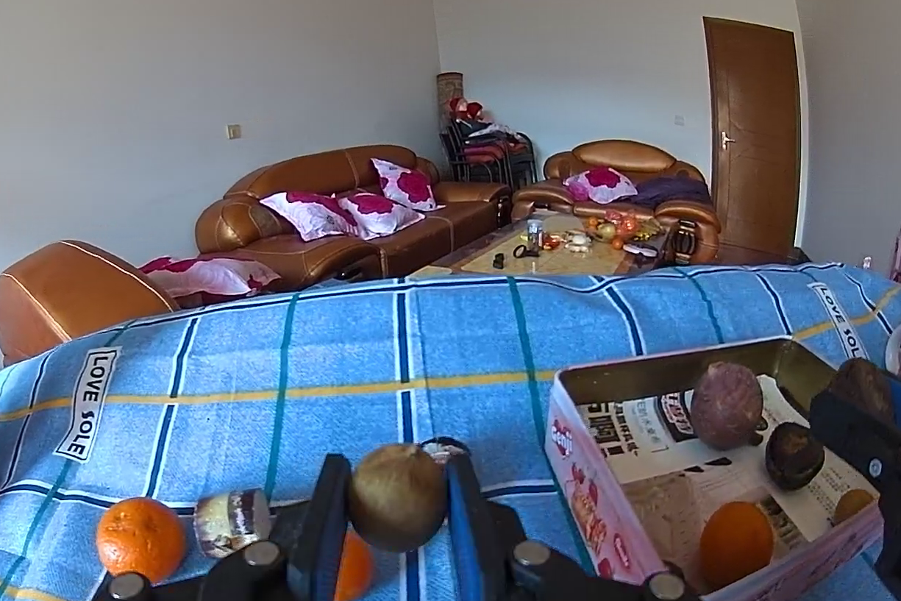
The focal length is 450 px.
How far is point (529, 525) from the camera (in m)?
0.20
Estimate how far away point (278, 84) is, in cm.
248.6
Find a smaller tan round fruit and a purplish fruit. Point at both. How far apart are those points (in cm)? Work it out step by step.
Smaller tan round fruit: at (397, 497), depth ≈ 10.3 cm
Purplish fruit: at (727, 405), depth ≈ 19.2 cm
Gap in the image plane ≈ 17.6 cm
Depth gap = 19.2 − 10.3 = 8.9 cm
Straight-line distance = √(gap in the image plane² + depth gap²) = √(17.6² + 8.9²) = 19.7 cm
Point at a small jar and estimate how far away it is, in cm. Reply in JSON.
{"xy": [232, 523], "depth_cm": 18.2}
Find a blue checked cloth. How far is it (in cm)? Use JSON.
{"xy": [263, 367], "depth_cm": 29.0}
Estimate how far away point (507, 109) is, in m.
3.74
